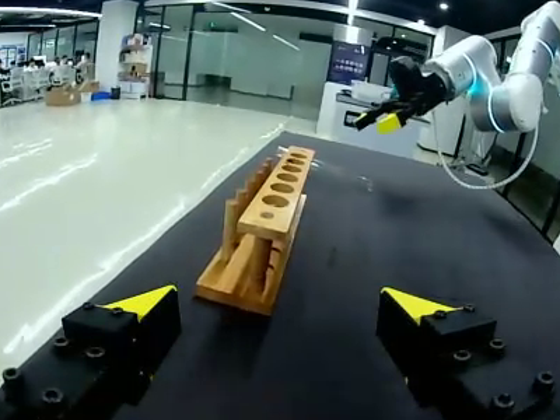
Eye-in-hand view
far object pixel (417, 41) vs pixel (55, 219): pixel (417, 41)
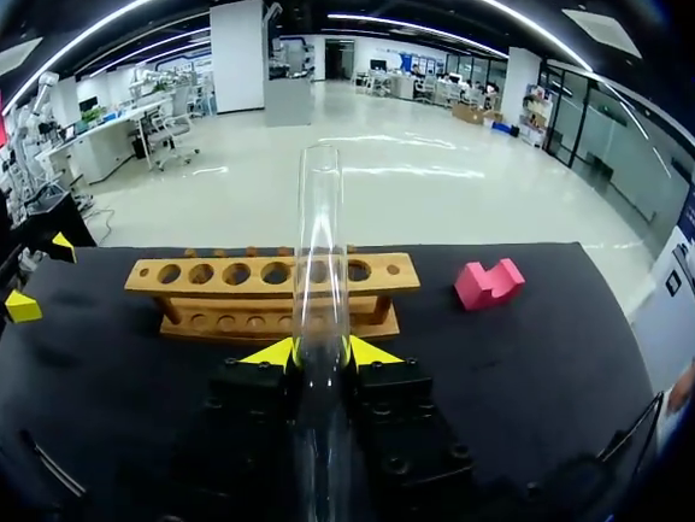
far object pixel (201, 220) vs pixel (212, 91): pixel (212, 91)
